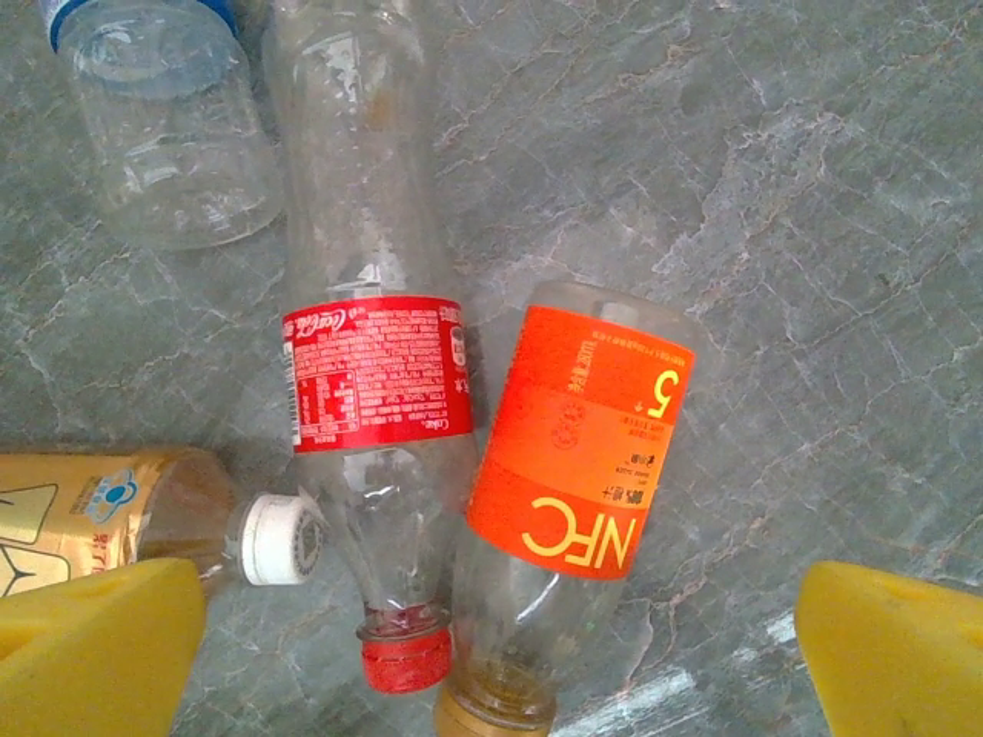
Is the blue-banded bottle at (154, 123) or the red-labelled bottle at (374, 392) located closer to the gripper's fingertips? The red-labelled bottle.
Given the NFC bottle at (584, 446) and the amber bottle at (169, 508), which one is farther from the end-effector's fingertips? The amber bottle.
